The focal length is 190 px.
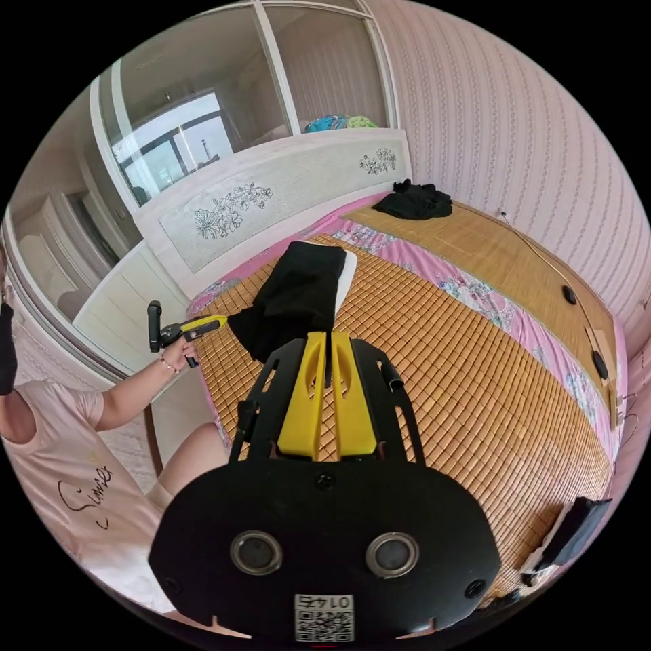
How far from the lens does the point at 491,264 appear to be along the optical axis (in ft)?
1.959

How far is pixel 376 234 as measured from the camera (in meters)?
0.837

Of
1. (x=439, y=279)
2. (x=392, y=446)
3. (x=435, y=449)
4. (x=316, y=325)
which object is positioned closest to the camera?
(x=392, y=446)

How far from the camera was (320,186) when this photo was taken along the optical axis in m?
0.841

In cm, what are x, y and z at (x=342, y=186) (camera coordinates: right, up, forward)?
(8.9, 83.7, 89.9)

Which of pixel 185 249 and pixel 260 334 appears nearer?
pixel 260 334

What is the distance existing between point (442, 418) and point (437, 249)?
0.687m

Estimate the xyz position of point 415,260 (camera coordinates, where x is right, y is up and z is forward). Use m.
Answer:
(0.350, 0.285, 0.677)

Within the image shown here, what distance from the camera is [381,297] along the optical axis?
0.599 m

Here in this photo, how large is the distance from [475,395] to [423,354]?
17.1cm

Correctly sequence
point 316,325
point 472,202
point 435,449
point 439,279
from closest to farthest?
point 435,449
point 316,325
point 439,279
point 472,202

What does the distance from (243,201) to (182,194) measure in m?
0.285

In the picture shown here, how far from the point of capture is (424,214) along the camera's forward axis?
0.859 metres

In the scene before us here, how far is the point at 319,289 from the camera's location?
515 mm

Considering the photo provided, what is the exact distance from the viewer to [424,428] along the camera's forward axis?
0.363m

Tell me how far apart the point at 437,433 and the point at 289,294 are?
0.525 metres

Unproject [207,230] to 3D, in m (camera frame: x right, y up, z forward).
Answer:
(-0.538, 0.459, 0.681)

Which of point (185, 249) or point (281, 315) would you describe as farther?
point (185, 249)

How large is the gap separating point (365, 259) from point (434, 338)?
425mm

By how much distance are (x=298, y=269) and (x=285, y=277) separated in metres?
0.046

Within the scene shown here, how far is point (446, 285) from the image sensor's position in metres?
0.578

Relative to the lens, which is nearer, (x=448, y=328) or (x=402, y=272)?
(x=448, y=328)

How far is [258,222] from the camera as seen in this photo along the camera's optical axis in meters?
0.795
